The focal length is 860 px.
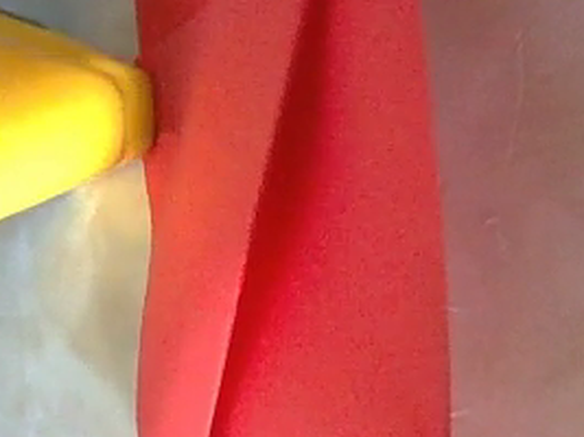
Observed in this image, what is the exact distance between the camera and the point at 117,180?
17.8 cm

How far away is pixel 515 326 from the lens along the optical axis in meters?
0.108

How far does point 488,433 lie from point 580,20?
5.5 centimetres

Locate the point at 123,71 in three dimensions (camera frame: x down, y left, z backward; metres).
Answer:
(-0.025, 0.028, -0.153)

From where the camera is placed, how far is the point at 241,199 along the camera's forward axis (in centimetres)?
14.3

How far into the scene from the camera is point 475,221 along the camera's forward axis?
11.2 centimetres

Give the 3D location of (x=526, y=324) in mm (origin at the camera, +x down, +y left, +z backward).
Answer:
(14, -30, -107)

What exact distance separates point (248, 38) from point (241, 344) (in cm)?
5.0

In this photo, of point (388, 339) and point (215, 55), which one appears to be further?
point (215, 55)

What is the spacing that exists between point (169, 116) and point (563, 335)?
0.085 metres

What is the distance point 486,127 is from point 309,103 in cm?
3.2

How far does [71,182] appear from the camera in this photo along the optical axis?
143mm

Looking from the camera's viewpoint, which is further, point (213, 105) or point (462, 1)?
point (213, 105)

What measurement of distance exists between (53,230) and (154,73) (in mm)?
51

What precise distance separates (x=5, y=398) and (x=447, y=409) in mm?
133

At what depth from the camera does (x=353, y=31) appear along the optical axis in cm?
12.6

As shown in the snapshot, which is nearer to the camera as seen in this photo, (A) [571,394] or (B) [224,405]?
(A) [571,394]

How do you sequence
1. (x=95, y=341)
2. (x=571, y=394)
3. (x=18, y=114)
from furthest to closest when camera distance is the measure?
(x=95, y=341) → (x=18, y=114) → (x=571, y=394)

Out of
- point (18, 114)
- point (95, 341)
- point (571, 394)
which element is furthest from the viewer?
point (95, 341)

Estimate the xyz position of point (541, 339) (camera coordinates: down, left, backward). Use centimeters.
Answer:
(1.5, -3.1, -10.5)

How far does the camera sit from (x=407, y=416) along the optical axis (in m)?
0.120

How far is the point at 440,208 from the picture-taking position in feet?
0.382

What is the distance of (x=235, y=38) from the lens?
0.473 feet
